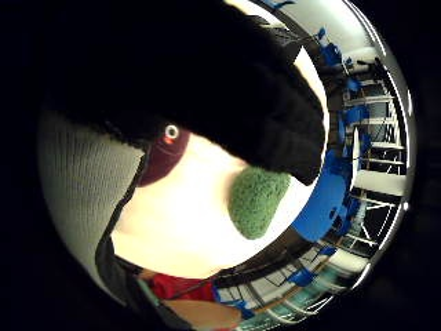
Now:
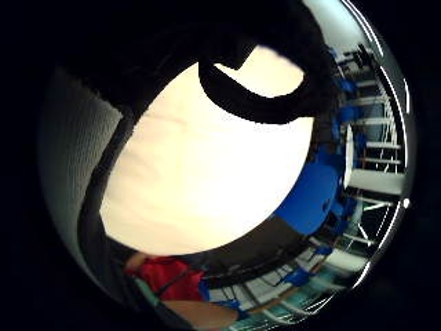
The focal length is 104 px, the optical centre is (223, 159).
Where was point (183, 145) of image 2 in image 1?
[209, 185]
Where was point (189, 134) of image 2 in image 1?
[215, 173]
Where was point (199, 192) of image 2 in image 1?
[224, 225]
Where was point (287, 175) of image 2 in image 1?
[302, 196]
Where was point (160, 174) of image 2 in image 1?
[185, 214]
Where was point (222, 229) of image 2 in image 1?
[242, 250]
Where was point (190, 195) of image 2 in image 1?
[216, 228]
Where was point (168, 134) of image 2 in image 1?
[191, 174]
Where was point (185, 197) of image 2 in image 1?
[210, 231]
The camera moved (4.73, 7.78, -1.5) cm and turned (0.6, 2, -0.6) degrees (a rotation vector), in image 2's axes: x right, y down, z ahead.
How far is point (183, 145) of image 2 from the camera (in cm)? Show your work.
Match in image 1: (209, 185)
Lens distortion: small
With the camera's turn undone = (209, 185) rotated by (-0.6, -2, 0.6) degrees = (205, 186)
Disparity in y = 186 − 145 = 41 px
Pixels from centre = 186 − 159 = 27 px
Depth = (focal length × move down − pixels from centre × move ahead) / disparity = (104 × 7.78 − 27 × (-1.5)) / 41 = (809.12 − (-40.5)) / 41 = 849.62 / 41 = 20.7 cm
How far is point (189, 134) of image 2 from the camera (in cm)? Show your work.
Match in image 1: (215, 173)
Lens distortion: small
With the camera's turn undone = (215, 173) rotated by (-0.6, -2, 0.6) degrees = (211, 174)
Disparity in y = 174 − 134 = 40 px
Pixels from centre = 174 − 159 = 15 px
Depth = (focal length × move down − pixels from centre × move ahead) / disparity = (104 × 7.78 − 15 × (-1.5)) / 40 = (809.12 − (-22.5)) / 40 = 831.62 / 40 = 20.8 cm
